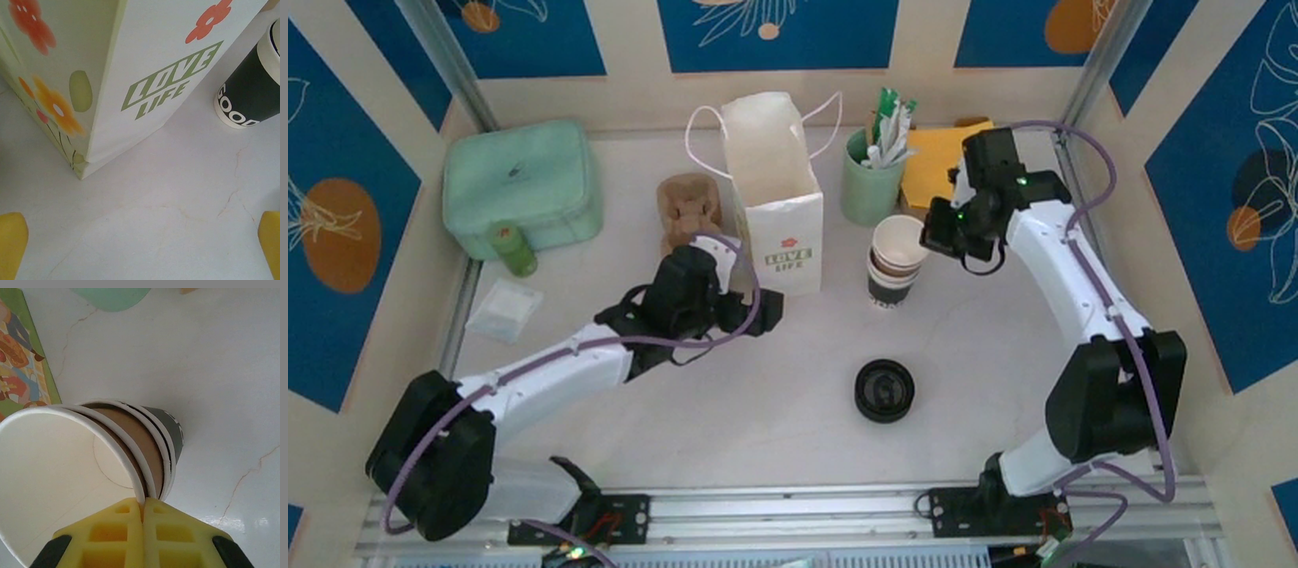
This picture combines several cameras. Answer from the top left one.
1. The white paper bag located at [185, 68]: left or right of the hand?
Looks like right.
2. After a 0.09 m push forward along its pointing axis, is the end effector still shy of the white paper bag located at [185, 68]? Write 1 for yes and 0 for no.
0
